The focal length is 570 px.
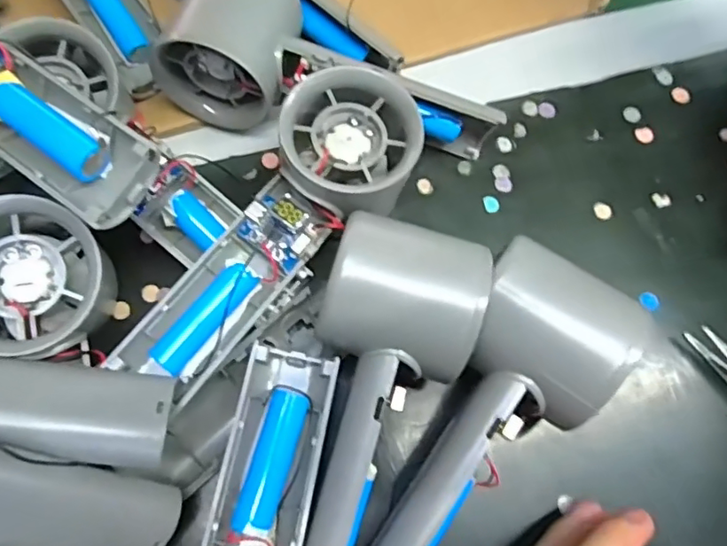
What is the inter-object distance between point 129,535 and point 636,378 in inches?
8.50

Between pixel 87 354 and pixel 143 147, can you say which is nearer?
pixel 143 147

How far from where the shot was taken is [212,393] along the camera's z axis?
24.0cm

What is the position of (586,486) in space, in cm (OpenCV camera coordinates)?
(9.1, 8.8, 24.7)

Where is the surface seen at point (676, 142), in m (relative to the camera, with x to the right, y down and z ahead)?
(0.158, -0.067, 0.299)

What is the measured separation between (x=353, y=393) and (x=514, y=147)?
0.154 meters

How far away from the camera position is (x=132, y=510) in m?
0.198

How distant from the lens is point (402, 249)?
0.695 feet

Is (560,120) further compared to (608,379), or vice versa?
(560,120)

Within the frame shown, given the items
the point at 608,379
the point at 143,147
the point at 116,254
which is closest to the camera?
the point at 143,147

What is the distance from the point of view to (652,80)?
12.20 inches

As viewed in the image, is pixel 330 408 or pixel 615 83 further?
pixel 615 83

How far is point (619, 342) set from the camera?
20.6 cm

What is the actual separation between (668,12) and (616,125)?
79 mm

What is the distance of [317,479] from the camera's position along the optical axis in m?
0.210

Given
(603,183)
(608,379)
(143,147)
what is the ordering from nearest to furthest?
(143,147)
(608,379)
(603,183)

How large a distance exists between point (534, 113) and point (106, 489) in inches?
10.20

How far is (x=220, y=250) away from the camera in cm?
22.9

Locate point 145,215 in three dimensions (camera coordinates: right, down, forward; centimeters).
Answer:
(-9.6, -2.5, 23.9)

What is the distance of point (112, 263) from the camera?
249 millimetres

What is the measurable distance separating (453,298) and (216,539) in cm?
12.0

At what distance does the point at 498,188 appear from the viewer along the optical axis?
284 millimetres
